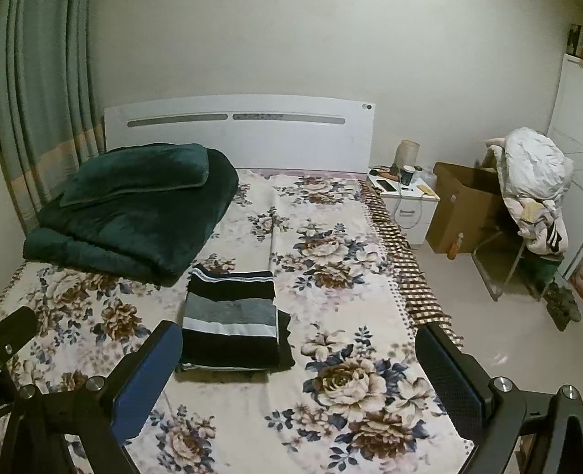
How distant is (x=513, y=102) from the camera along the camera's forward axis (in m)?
1.55

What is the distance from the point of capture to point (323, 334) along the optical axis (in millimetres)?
783

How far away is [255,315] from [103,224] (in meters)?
0.71

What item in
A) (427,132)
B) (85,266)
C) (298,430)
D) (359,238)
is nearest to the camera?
(298,430)

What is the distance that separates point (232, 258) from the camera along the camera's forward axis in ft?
3.36

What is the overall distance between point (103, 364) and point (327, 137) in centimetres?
166.2

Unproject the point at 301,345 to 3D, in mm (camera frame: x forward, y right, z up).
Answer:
(747, 27, -305)

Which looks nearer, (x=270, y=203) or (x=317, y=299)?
(x=317, y=299)

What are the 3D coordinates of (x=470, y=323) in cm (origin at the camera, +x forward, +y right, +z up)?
(140.3, 109.0, -52.3)

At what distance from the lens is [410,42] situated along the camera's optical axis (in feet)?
4.49

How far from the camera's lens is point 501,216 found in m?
1.64

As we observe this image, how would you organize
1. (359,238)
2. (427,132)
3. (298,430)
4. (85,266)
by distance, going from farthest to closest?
(427,132)
(359,238)
(85,266)
(298,430)

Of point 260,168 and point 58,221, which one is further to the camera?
point 260,168

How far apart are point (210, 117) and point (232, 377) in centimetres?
150.3

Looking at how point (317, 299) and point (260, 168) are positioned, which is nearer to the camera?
point (317, 299)

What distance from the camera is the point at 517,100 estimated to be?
5.009 ft

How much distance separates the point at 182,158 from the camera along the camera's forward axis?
1.12 meters

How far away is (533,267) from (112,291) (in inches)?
109.09

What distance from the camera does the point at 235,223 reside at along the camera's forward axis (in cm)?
121.4

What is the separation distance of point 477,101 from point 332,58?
1145 millimetres

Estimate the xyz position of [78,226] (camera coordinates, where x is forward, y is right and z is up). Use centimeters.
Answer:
(87.8, -84.6, 4.4)

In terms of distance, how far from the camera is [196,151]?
122.3 centimetres

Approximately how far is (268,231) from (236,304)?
549 millimetres
